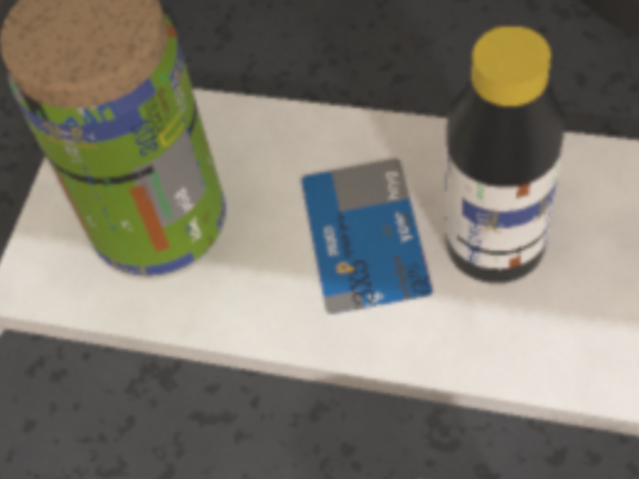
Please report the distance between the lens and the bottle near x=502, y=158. 45.2 cm
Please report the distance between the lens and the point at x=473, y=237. 50.6 cm
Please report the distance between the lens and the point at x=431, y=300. 53.3 cm
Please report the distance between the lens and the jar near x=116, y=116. 44.6 cm
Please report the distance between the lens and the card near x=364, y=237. 55.5 cm
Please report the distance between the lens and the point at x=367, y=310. 53.3 cm
